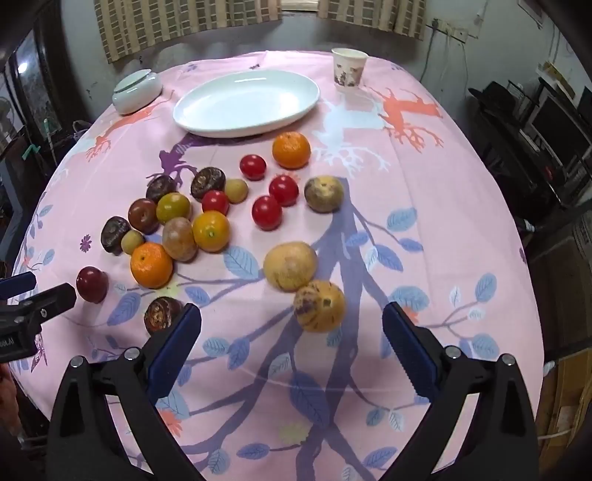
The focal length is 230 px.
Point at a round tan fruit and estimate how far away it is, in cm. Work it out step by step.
Position in the image: (319, 304)
Opposite edges: (293, 306), (345, 306)
Apparent size = 345 - 293 = 52 px
Real size ≈ 4.0 cm
Distance = focal length · real size / apparent size = 230 · 4.0 / 52 = 17.7 cm
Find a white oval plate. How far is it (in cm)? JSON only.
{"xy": [243, 104], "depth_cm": 35.1}
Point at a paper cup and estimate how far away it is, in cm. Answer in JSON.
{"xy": [348, 62], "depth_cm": 32.5}
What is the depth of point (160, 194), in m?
0.237
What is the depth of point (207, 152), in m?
0.288
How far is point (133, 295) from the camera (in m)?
0.193
